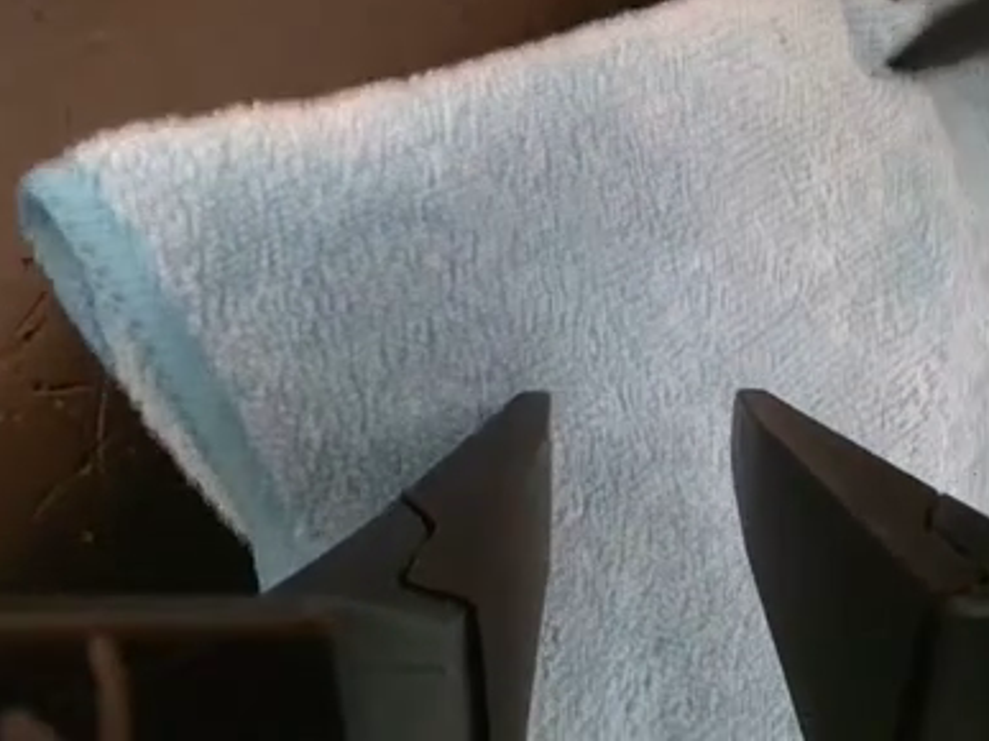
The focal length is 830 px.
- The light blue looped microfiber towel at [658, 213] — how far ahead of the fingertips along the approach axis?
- About 44 mm, forward only.
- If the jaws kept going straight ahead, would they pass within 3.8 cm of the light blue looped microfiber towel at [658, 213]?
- yes
